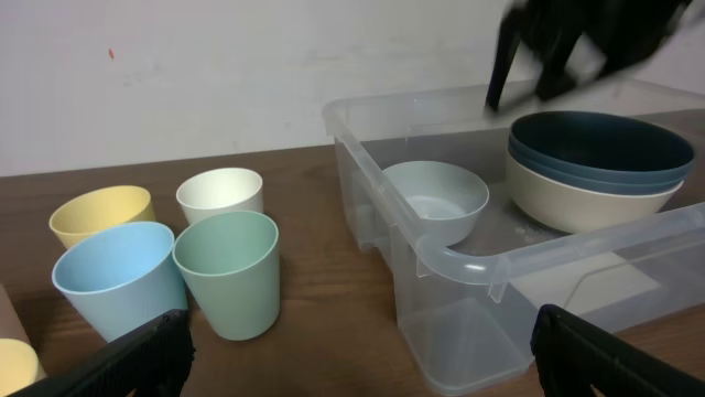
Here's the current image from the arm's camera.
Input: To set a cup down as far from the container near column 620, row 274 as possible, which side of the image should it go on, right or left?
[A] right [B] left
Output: [B]
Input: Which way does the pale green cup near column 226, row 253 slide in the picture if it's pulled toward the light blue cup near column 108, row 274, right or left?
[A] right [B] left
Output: [B]
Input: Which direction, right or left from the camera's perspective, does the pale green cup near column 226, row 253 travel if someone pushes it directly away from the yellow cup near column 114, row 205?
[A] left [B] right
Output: [B]
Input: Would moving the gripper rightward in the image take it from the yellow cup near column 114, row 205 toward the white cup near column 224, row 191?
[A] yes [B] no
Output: [A]
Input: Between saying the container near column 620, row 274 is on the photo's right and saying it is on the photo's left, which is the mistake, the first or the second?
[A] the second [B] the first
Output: [A]
